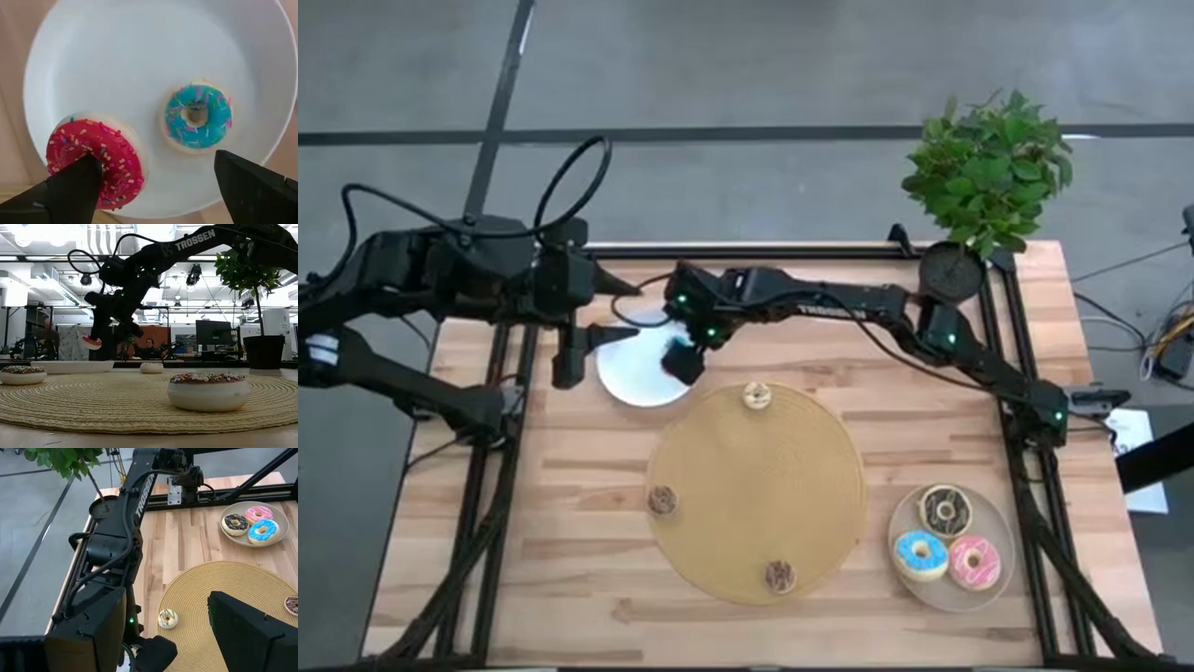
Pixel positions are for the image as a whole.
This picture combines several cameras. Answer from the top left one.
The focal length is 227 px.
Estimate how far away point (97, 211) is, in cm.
17.7
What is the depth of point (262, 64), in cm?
15.1
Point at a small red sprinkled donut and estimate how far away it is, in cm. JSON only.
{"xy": [120, 159], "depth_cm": 9.4}
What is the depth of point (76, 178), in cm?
7.6
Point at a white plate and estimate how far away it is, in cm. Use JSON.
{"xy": [129, 42], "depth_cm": 18.6}
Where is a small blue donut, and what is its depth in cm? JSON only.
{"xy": [198, 116], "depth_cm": 15.0}
